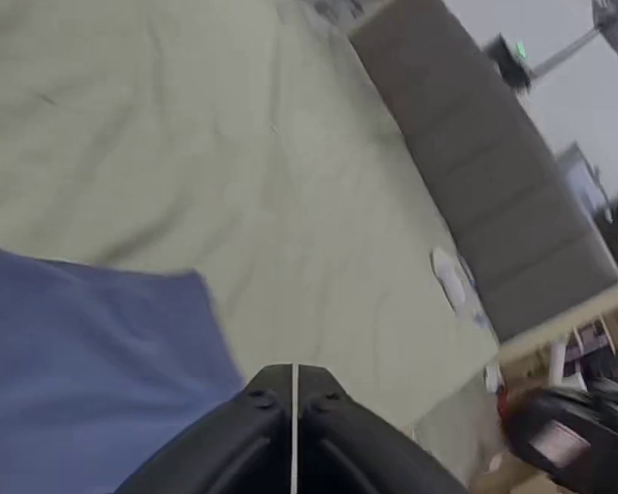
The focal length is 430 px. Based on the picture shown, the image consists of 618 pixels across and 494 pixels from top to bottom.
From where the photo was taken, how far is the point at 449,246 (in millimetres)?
1084

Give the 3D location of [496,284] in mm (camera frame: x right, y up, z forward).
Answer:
(495, -111, 1081)

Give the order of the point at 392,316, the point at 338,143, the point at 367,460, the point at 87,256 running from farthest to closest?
1. the point at 338,143
2. the point at 392,316
3. the point at 87,256
4. the point at 367,460

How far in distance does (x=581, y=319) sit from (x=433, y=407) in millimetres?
610

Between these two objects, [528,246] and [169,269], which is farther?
[528,246]

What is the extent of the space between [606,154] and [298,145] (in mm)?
7134

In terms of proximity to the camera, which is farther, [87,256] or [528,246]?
[528,246]

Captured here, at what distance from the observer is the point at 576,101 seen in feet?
19.832

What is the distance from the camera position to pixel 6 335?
8.53 inches

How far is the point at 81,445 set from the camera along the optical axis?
0.229 meters

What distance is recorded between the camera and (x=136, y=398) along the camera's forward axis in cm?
27.2

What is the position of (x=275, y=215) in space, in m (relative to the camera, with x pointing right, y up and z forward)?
(-0.042, 0.038, 0.530)

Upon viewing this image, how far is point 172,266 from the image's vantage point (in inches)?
14.29

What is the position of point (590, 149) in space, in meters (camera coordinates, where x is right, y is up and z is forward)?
(4.603, 1.434, 5.956)

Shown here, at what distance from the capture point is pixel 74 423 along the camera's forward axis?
0.759ft

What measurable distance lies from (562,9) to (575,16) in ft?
0.953

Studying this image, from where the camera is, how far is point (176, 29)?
0.540 m

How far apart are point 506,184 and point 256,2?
786 millimetres

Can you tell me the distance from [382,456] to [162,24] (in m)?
0.603

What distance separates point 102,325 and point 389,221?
2.105 feet

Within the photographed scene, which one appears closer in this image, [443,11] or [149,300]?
[149,300]

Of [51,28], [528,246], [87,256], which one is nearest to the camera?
[87,256]

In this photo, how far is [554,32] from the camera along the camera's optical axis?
20.362 feet
